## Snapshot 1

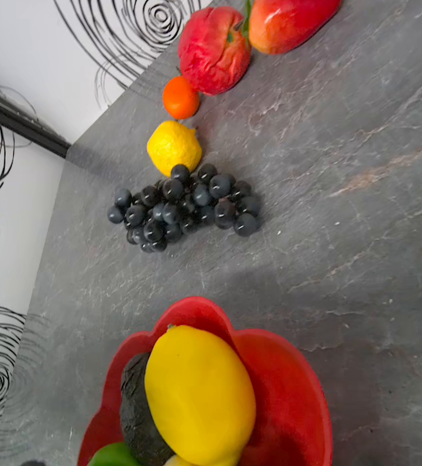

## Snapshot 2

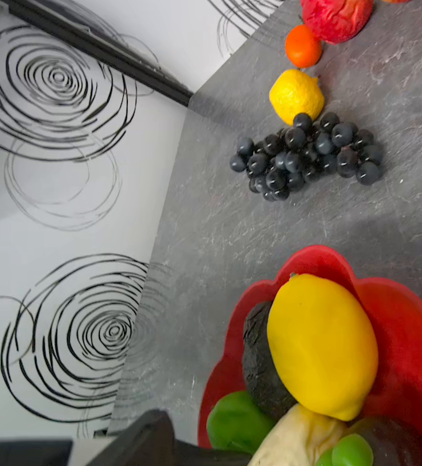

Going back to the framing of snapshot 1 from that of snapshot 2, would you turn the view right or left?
Right
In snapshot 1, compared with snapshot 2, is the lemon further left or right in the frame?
Left
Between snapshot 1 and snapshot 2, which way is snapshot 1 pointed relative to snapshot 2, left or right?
Right
